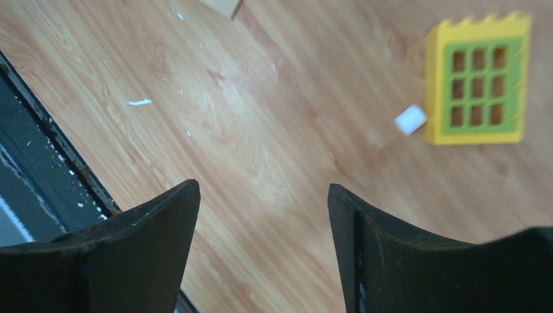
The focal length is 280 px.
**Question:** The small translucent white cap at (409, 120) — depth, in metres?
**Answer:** 0.253 m

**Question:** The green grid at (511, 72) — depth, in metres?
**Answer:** 0.217 m

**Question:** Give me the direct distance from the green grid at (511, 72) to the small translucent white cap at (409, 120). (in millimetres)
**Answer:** 80 mm

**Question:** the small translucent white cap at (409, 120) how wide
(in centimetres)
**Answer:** 2.5 cm

